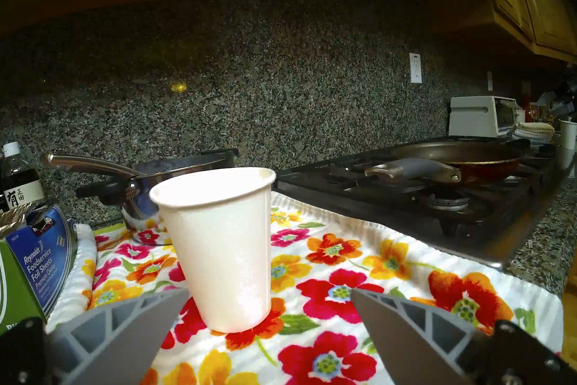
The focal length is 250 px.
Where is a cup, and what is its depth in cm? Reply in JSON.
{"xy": [216, 212], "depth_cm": 13.7}
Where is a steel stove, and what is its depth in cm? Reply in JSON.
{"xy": [484, 223], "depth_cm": 23.2}
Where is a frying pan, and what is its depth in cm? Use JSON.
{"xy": [446, 165], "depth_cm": 29.1}
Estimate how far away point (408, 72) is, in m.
0.85
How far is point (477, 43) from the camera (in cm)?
90.6
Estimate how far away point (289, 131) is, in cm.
69.4
